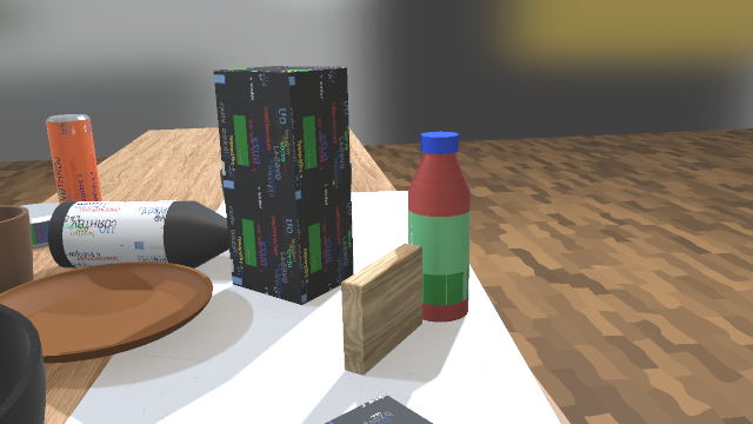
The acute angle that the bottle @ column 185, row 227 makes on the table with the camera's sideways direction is 4 deg.
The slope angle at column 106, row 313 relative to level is 0 deg.
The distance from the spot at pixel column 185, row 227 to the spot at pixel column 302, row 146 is 16.8 cm.
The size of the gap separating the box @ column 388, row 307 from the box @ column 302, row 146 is 9.2 cm.
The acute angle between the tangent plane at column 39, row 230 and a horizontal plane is 90 deg.
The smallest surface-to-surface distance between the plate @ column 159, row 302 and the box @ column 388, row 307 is 13.2 cm.
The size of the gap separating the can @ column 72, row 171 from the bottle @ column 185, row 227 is 17.3 cm.
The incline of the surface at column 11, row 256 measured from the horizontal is 85 deg.
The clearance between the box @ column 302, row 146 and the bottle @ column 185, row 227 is 1.1 cm.
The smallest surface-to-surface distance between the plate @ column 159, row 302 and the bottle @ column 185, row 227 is 1.0 cm.
